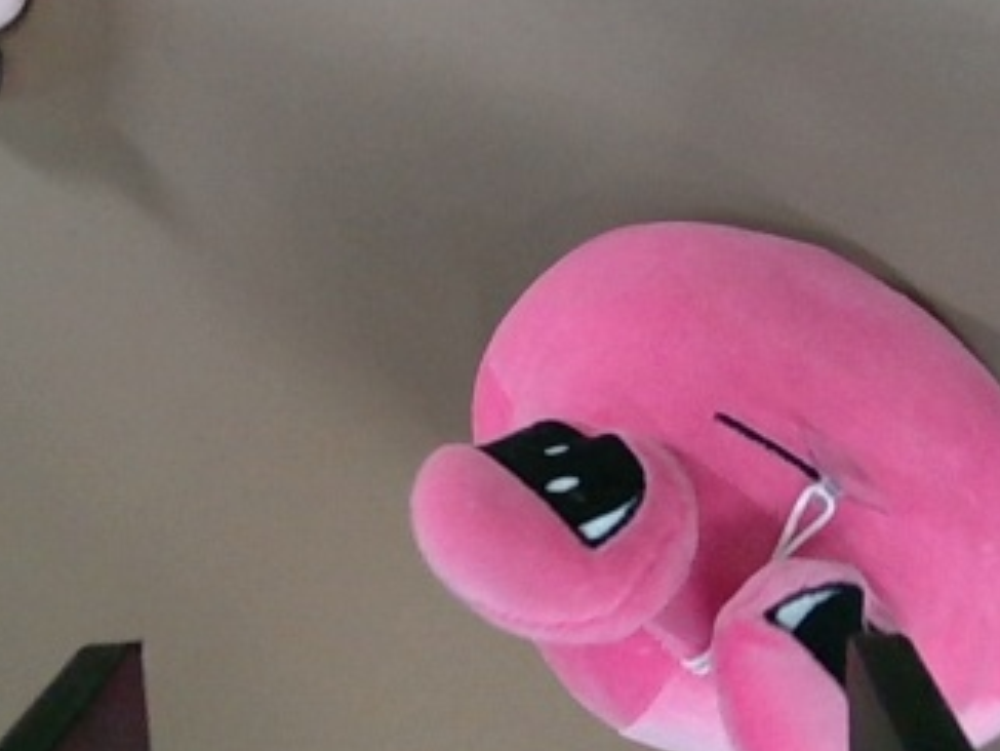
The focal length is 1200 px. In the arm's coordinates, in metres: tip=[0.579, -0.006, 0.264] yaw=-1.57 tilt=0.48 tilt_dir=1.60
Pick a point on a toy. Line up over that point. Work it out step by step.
Toy: pixel (847, 463)
Spot straight below the gripper: (814, 385)
Gap right in the picture ≈ 0.011 m
Gap up in the picture ≈ -0.017 m
Picture right, in the arm's axes = (cos(yaw), sin(yaw)) = (cos(-1.57), sin(-1.57)) = (0.001, -1.000)
Picture up, in the arm's axes = (-sin(yaw), cos(yaw)) = (1.000, 0.001)
Move = gap right × picture right + gap up × picture up = 0.011 × (0.001, -1.000) + (-0.017) × (1.000, 0.001) = (-0.017, -0.011) m
Goal = tip + move = (0.579, -0.006) + (-0.017, -0.011) = (0.562, -0.017) m
Distance to move = √((-0.017)² + (-0.011)²) = 0.02025 m
Already lined up (within 0.02 m)? 0.02025 ≥ 0.02, so no
